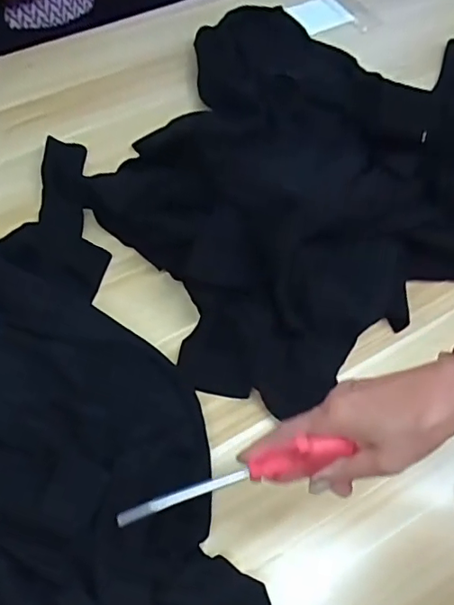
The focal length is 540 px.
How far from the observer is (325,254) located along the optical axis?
2.088 ft

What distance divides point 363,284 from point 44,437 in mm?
400

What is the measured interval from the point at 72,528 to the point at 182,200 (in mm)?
393

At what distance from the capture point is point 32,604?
16.66 inches

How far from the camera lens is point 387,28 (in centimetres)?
98.1

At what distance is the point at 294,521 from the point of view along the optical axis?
52.3cm

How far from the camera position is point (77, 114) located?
839mm

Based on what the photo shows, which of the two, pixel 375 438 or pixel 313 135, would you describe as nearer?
pixel 375 438

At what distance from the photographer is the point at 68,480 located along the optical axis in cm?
48.4

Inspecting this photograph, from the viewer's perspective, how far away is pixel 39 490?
47.0 centimetres

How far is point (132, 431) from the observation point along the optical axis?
1.794 feet

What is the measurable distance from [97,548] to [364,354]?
1.242 feet

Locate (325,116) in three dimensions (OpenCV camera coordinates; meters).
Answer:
(0.134, -0.249, 0.806)

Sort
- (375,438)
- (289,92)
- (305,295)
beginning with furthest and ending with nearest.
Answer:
(289,92)
(305,295)
(375,438)

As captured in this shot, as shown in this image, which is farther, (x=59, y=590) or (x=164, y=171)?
(x=164, y=171)

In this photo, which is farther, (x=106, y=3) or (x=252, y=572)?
(x=106, y=3)

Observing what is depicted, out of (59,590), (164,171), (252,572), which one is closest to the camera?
(59,590)

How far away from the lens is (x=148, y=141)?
2.581 feet

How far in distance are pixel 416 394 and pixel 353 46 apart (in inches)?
30.28

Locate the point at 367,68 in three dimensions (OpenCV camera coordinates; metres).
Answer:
(0.220, -0.362, 0.947)

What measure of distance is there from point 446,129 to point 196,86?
14.45 inches

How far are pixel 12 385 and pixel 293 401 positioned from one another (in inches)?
11.77

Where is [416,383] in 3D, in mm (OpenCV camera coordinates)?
(127, 56, 365)
